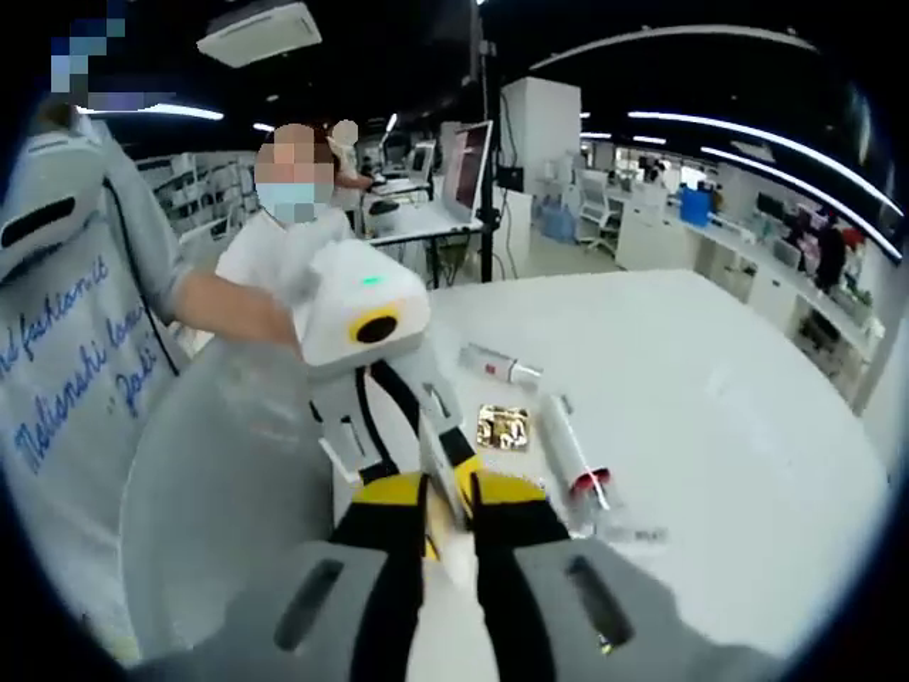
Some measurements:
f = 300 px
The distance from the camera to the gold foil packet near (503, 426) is 345 mm.
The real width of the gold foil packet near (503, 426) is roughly 62 mm.
